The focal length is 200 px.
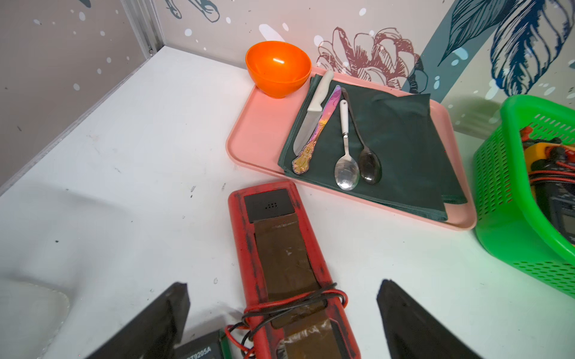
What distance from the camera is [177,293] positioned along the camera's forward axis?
0.09 metres

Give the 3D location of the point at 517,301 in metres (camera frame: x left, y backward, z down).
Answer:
(-0.292, -0.251, 0.148)

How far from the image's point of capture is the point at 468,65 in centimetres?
36.5

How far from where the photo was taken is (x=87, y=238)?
0.23 metres

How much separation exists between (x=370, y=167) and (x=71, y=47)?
1.675 feet

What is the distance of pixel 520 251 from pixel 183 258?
1.308 ft

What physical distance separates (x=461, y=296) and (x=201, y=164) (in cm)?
37.3

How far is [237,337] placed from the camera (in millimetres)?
200

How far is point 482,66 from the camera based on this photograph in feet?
1.19

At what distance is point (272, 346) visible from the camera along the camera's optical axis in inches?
6.46

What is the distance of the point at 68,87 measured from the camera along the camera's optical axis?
33.3 centimetres

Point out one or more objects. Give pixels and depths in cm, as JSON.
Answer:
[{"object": "red multimeter", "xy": [280, 249], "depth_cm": 20.7}, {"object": "dark cloth", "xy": [403, 140], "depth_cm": 34.8}, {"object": "pink tray", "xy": [258, 134], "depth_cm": 32.9}, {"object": "orange bowl", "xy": [277, 68], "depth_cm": 37.5}]

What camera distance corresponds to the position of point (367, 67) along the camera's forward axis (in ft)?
1.33

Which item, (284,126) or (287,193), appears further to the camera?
(284,126)

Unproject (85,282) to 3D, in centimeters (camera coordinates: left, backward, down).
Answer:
(20.4, -20.6, 10.3)

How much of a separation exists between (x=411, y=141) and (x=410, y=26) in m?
0.18

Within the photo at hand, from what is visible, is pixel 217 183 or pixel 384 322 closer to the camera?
pixel 384 322

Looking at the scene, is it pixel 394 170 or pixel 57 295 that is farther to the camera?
pixel 394 170
